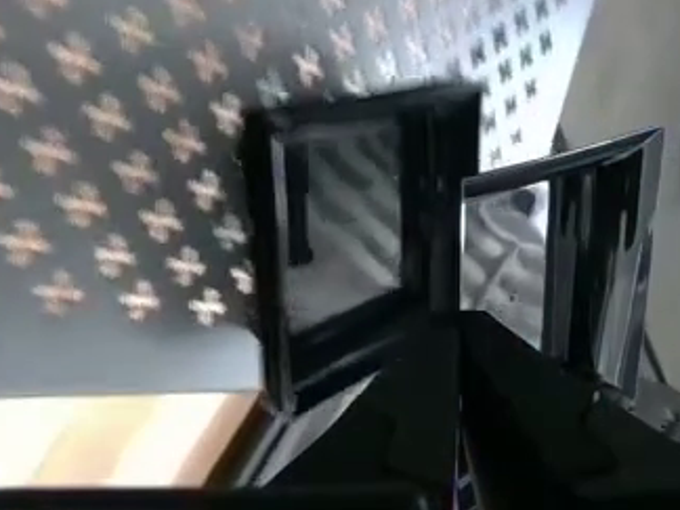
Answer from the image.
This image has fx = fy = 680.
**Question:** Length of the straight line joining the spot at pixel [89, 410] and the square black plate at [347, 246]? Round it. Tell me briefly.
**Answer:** Roughly 20 cm.

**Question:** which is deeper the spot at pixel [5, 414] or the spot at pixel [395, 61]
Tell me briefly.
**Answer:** The spot at pixel [5, 414] is deeper.

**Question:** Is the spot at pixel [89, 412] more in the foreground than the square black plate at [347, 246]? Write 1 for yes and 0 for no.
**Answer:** 0

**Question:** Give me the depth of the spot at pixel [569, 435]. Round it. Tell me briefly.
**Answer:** It's roughly 7 cm from the lens.

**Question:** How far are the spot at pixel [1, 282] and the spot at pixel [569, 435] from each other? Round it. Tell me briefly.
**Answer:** They're about 10 cm apart.

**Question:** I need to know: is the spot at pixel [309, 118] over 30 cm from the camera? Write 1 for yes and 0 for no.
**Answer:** 0

